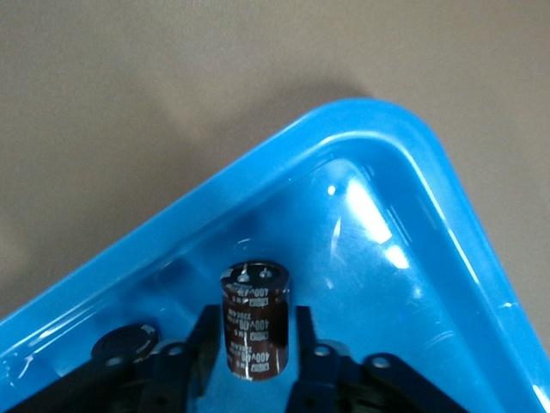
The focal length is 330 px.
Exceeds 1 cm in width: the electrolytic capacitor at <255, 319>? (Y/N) Y.
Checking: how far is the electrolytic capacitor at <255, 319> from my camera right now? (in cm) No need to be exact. Around 14 cm.
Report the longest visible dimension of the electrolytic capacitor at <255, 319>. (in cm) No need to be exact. Around 5 cm.
